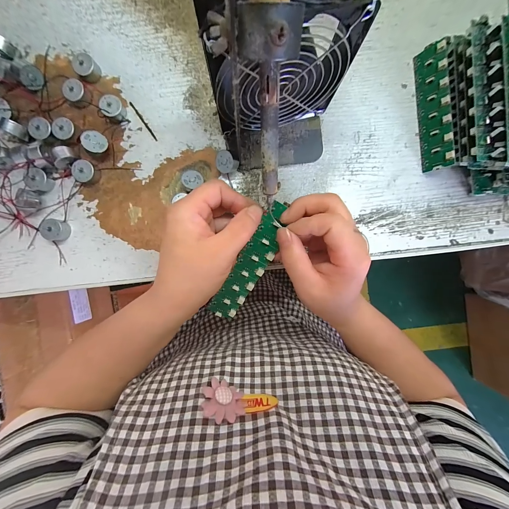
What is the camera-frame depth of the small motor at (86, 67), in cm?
25.1
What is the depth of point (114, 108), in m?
0.244
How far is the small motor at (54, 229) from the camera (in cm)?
25.1
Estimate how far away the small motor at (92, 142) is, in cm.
25.0
